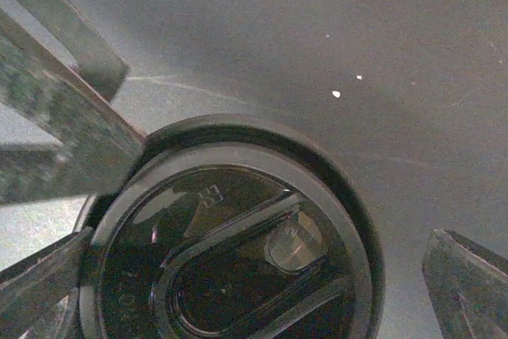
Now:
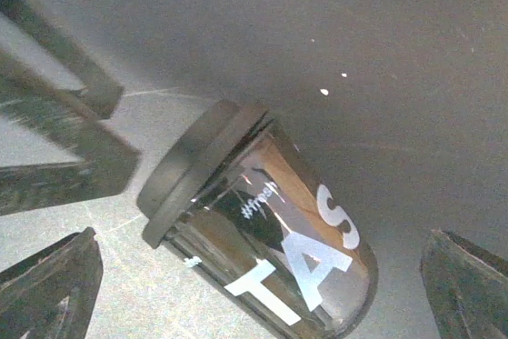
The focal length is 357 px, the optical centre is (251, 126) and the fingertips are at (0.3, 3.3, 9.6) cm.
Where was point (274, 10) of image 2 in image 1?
[288, 0]
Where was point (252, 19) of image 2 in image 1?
[263, 8]
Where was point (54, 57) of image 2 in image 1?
[41, 24]
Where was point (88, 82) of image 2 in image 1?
[84, 55]
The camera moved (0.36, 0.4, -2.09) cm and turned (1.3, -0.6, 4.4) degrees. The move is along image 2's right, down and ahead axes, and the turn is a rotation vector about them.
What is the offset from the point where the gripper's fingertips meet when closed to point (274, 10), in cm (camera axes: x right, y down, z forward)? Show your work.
Same point in image 1: (288, 0)
Lens distortion: small
With the camera's turn undone = (288, 0) rotated by (-1.3, 0.6, -4.4) degrees = (282, 6)
Parallax in x = 282 − 274 = 8 px, too small to triangulate
Depth by eye ≈ 24.3 cm
Right of the camera = (x − centre x) × depth ÷ focal length = (274 − 251) × 24.3 ÷ 357 = 1.6 cm
Down from the camera = (y − centre y) × depth ÷ focal length = (10 − 126) × 24.3 ÷ 357 = -7.9 cm
Offset = (right, down, depth) − fingertips = (1.6, -7.9, 24.3) − (0.3, 3.3, 9.6) = (1.3, -11.2, 14.7) cm
Is that point where the fingertips would close? no
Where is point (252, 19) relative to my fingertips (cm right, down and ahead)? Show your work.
Same point in image 1: (263, 8)
Lens distortion: small
With the camera's turn undone = (263, 8) rotated by (-1.3, 0.6, -4.4) degrees = (258, 16)
Parallax in x = 258 − 252 = 6 px, too small to triangulate
Depth by eye ≈ 24.3 cm
Right of the camera = (x − centre x) × depth ÷ focal length = (252 − 251) × 24.3 ÷ 357 = 0.1 cm
Down from the camera = (y − centre y) × depth ÷ focal length = (19 − 126) × 24.3 ÷ 357 = -7.3 cm
Offset = (right, down, depth) − fingertips = (0.1, -7.3, 24.3) − (0.3, 3.3, 9.6) = (-0.2, -10.6, 14.7) cm
Is that point where the fingertips would close? no
